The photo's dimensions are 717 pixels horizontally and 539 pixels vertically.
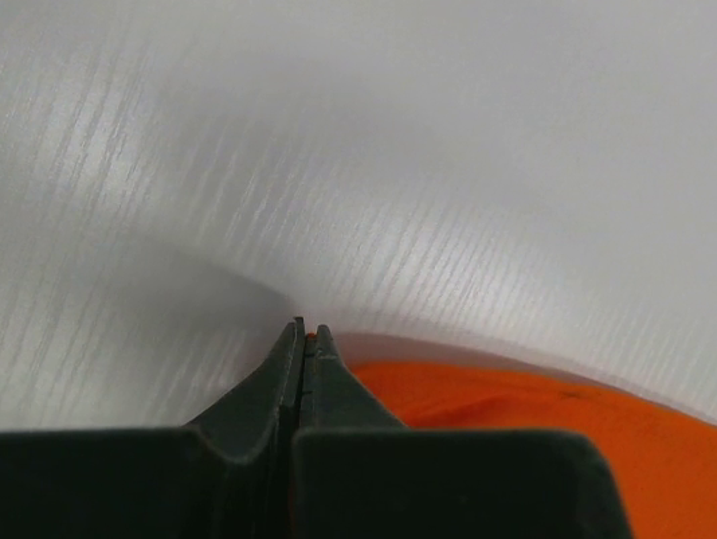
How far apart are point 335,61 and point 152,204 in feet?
0.214

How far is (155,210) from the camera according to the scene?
0.470ft

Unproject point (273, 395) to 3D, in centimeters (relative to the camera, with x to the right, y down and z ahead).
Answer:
(-1.5, 2.2, 9.2)

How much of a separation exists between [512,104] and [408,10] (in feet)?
0.141

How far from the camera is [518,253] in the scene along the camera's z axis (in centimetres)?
17.7

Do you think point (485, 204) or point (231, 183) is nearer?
point (231, 183)

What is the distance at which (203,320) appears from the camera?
0.153 metres

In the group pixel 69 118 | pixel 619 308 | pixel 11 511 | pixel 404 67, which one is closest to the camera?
pixel 11 511

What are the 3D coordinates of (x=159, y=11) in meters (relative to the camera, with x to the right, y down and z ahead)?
(-0.052, -0.067, 0.134)

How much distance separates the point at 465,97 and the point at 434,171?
2.4 cm

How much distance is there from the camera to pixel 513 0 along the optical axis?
160mm

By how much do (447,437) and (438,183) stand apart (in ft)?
0.448

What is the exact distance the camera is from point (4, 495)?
1.21 inches

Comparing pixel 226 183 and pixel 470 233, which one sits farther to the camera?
pixel 470 233

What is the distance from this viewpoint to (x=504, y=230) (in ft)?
0.569

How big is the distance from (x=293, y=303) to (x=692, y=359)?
0.157m

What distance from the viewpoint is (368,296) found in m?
0.165

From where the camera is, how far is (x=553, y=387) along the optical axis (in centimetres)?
18.7

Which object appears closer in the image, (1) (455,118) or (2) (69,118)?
(2) (69,118)

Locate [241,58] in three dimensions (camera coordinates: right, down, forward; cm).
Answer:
(-3.2, -5.8, 14.2)

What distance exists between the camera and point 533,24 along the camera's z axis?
16.3 centimetres

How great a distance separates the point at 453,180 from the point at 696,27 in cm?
9.9

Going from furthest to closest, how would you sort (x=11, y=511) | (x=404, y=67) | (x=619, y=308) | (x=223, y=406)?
(x=619, y=308), (x=404, y=67), (x=223, y=406), (x=11, y=511)
